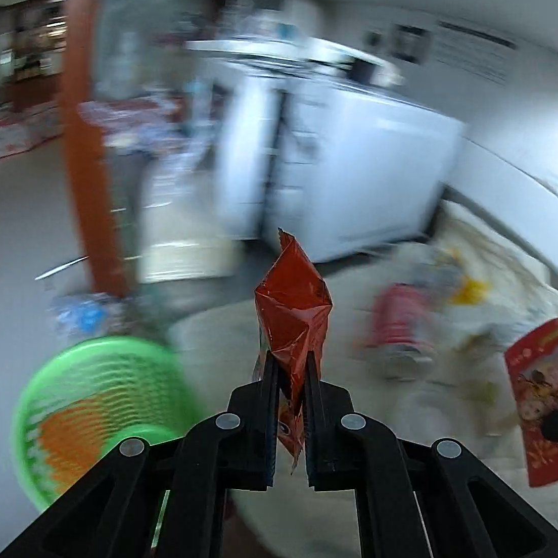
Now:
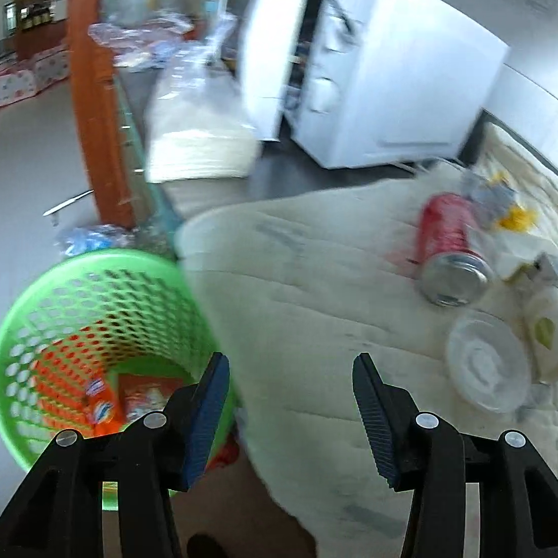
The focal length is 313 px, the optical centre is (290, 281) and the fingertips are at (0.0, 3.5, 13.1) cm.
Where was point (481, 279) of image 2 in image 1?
[425, 362]
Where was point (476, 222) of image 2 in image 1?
[422, 307]
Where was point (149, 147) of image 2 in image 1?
[142, 251]
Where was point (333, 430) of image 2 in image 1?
[301, 485]
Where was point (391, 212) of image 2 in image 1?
[351, 301]
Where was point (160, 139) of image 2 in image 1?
[151, 248]
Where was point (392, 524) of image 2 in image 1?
[350, 554]
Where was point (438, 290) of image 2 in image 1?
[387, 373]
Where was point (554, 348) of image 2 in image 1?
[499, 406]
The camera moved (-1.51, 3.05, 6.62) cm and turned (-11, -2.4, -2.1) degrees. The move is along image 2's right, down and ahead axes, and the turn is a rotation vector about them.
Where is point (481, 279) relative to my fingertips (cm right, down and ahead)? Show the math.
In image 1: (425, 362)
Lens distortion: too large to triangulate
Estimated depth ≈ 21.7 cm
Right of the camera ≈ 15.3 cm
Down from the camera ≈ -0.1 cm
From the fingertips = (right, down, depth) - fingertips = (15.3, -0.1, 21.7) - (0.0, 3.5, 13.1) = (15.3, -3.6, 8.6) cm
Between the fingers? no
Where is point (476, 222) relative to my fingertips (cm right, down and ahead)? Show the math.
In image 1: (422, 307)
Lens distortion: too large to triangulate
Estimated depth ≈ 25.3 cm
Right of the camera ≈ 17.5 cm
Down from the camera ≈ -5.6 cm
From the fingertips = (right, down, depth) - fingertips = (17.5, -5.6, 25.3) - (0.0, 3.5, 13.1) = (17.5, -9.1, 12.2) cm
Between the fingers? no
